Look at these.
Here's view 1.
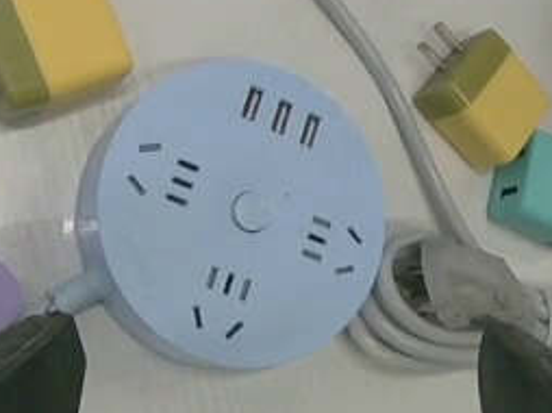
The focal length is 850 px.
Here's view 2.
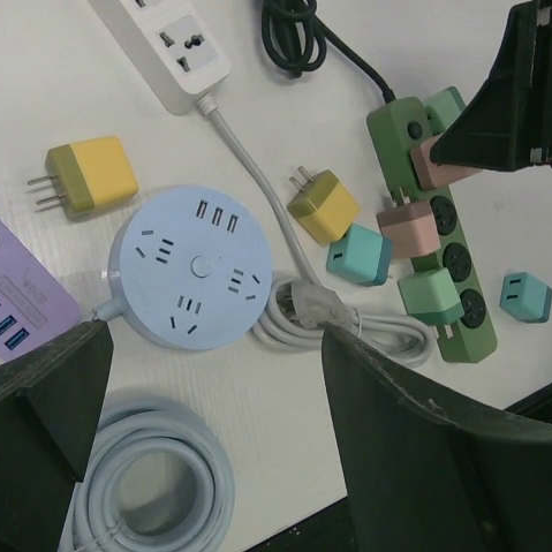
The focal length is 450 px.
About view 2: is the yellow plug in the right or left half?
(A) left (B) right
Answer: A
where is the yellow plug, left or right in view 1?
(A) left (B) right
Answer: A
